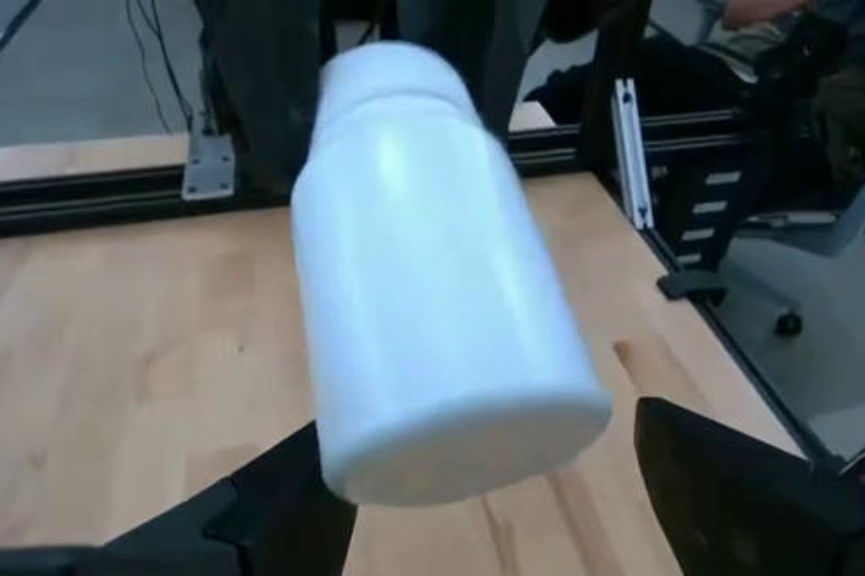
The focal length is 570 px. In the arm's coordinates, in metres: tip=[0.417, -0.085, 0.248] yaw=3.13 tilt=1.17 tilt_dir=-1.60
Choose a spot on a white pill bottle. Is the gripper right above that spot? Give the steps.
White pill bottle: pixel (463, 402)
Going straight down, the gripper lands at: (495, 417)
Offset right in the picture ≈ -0.010 m
Offset up in the picture ≈ -0.026 m (as if seen from straight overhead; perspective puts the point's pixel above the landing spot)
Picture right, in the arm's axes = (cos(yaw), sin(yaw)) = (cos(3.13), sin(3.13)) = (-1.000, 0.012)
Picture up, in the arm's axes = (-sin(yaw), cos(yaw)) = (-0.012, -1.000)
Move = offset right × picture right + offset up × picture up = -0.010 × (-1.000, 0.012) + (-0.026) × (-0.012, -1.000) = (0.010, 0.026) m
New position = tip + move = (0.417, -0.085) + (0.010, 0.026) = (0.427, -0.059) m
Distance to move = √(0.010² + 0.026²) = 0.028 m
Lined up (within 0.02 m)? 0.028 ≥ 0.02, so no
